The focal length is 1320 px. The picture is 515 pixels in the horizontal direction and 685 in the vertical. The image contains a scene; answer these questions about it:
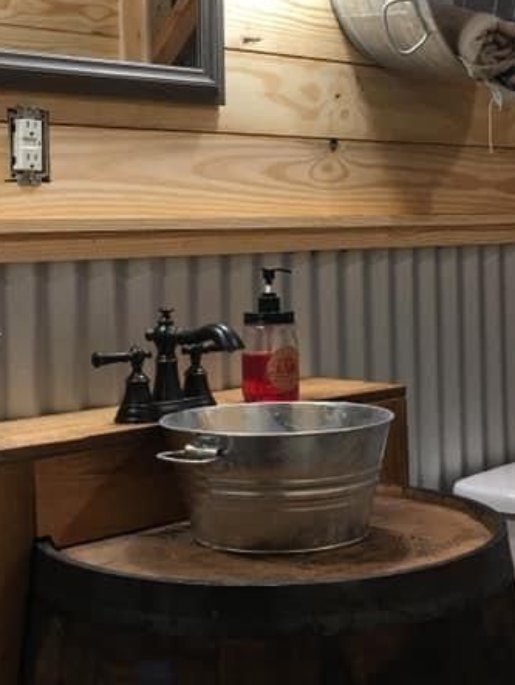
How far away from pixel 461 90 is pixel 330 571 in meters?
1.36

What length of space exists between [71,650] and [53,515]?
19 cm

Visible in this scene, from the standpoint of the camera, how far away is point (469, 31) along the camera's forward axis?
85.4 inches

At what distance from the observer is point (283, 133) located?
215cm

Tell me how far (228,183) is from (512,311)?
2.59 ft

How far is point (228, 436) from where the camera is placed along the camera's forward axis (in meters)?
1.42

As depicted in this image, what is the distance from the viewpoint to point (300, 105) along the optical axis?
2.18 m

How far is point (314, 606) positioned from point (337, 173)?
1.11 meters

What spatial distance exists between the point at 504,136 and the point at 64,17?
3.64 ft

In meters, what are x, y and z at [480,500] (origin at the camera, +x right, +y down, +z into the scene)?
(0.38, 0.26, 2.26)

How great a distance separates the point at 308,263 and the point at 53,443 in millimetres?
753

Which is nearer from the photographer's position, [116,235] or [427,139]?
[116,235]

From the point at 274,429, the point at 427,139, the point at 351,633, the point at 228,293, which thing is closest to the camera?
the point at 351,633

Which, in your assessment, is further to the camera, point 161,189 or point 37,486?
point 161,189

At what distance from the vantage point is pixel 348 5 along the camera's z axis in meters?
2.20

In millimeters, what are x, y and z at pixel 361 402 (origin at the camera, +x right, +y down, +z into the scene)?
(148, 85, 1896)

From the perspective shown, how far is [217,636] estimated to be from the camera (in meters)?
1.29

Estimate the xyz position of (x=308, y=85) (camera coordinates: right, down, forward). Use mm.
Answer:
(86, -432, 2192)

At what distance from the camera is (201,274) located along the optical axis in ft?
6.51

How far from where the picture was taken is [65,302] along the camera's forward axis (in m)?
1.79

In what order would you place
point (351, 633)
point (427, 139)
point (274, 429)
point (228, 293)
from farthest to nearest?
1. point (427, 139)
2. point (228, 293)
3. point (274, 429)
4. point (351, 633)

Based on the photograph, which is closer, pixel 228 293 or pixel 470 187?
pixel 228 293

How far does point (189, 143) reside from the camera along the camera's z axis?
6.55ft
